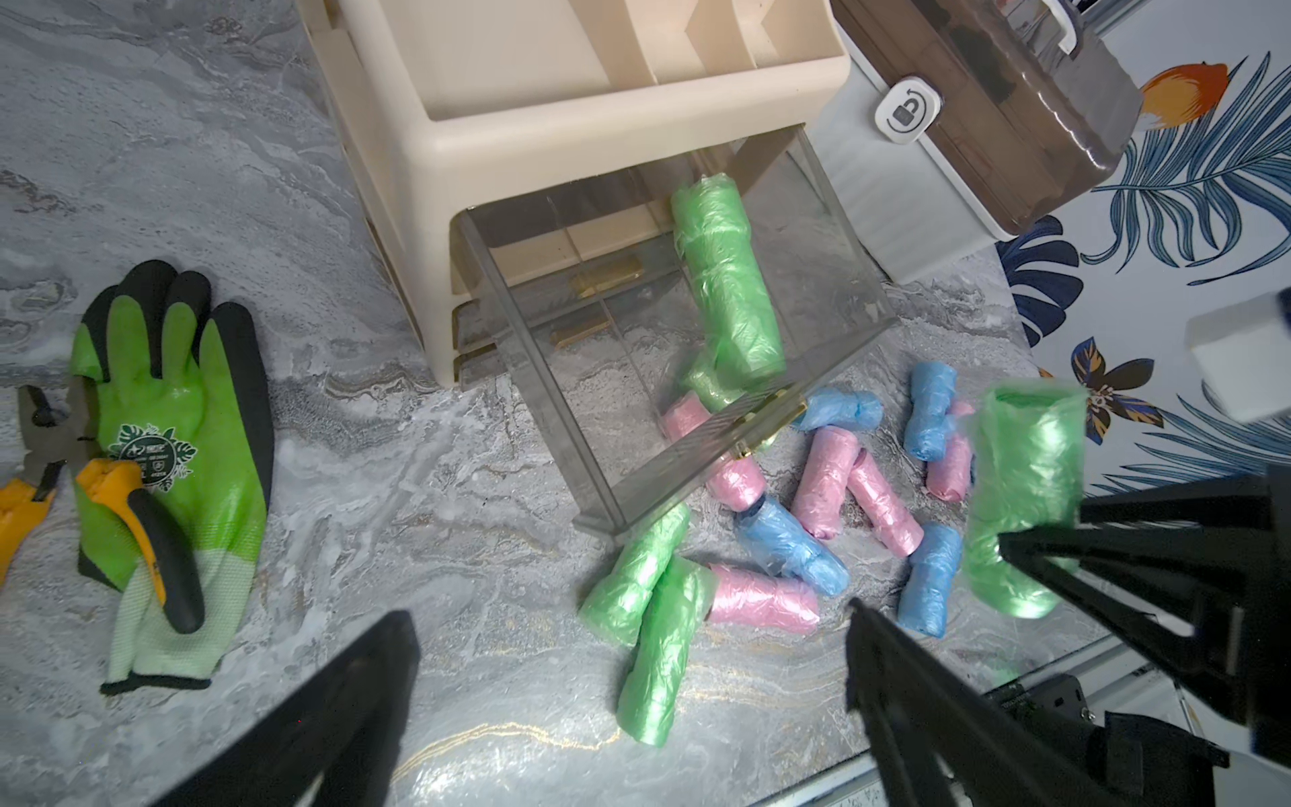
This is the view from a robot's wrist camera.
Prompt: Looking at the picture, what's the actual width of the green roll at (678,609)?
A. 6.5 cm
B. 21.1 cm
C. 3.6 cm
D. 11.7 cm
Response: C

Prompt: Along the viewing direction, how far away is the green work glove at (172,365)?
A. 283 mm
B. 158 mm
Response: A

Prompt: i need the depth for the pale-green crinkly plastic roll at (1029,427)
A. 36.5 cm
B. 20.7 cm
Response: B

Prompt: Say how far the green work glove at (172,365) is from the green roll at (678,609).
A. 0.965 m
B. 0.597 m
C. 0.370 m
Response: C

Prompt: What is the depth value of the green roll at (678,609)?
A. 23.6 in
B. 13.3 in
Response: B

